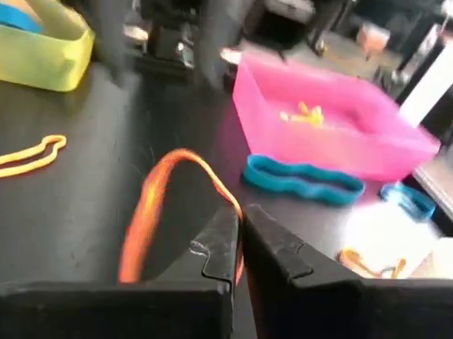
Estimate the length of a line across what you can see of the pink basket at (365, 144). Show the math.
Physical size ≈ 28.3 cm
Opposite edges: (233, 98), (438, 149)
Size in pixels = √((438 − 233)² + (149 − 98)²) = 211 px
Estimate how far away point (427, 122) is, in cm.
282.3
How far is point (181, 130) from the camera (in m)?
0.38
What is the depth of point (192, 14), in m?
0.44
